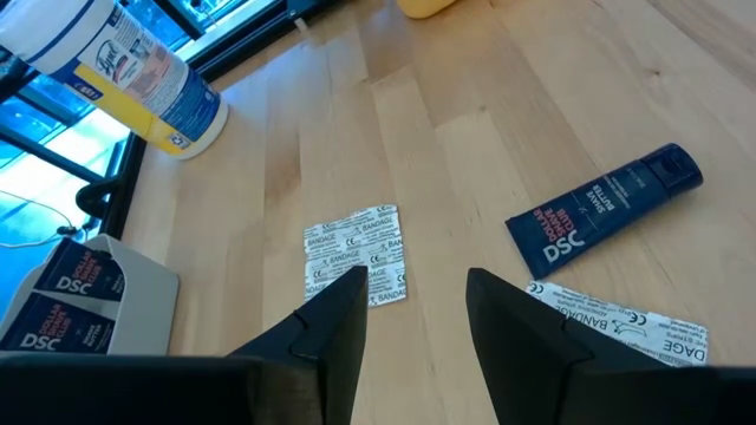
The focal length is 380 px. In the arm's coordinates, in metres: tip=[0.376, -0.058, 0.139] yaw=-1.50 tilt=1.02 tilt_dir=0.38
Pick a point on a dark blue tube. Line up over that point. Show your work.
Dark blue tube: at (604, 211)
Spot straight below the gripper: (512, 378)
Offset right in the image ≈ 0.071 m
Offset up in the image ≈ 0.079 m
Image right, in the arm's axes = (cos(yaw), sin(yaw)) = (cos(-1.50), sin(-1.50)) = (0.071, -0.997)
Image up, in the arm's axes = (-sin(yaw), cos(yaw)) = (0.997, 0.071)
Move = offset right · image right + offset up · image up = 0.071 · (0.071, -0.997) + 0.079 · (0.997, 0.071) = (0.084, -0.065) m
Goal = tip + move = (0.376, -0.058) + (0.084, -0.065) = (0.460, -0.123) m
Length of the move = √(0.084² + (-0.065)²) = 0.106 m
Lined up already (within 0.02 m)? 0.106 ≥ 0.02, so no
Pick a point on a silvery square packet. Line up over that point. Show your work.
Silvery square packet: at (356, 255)
Spot straight below the gripper: (512, 378)
Offset right in the image ≈ -0.104 m
Offset up in the image ≈ 0.102 m
Image right, in the arm's axes = (cos(yaw), sin(yaw)) = (cos(-1.50), sin(-1.50)) = (0.071, -0.997)
Image up, in the arm's axes = (-sin(yaw), cos(yaw)) = (0.997, 0.071)
Move = offset right · image right + offset up · image up = -0.104 · (0.071, -0.997) + 0.102 · (0.997, 0.071) = (0.094, 0.111) m
Goal = tip + move = (0.376, -0.058) + (0.094, 0.111) = (0.470, 0.053) m
Length of the move = √(0.094² + 0.111²) = 0.145 m
Lined up already (within 0.02 m)? 0.145 ≥ 0.02, so no
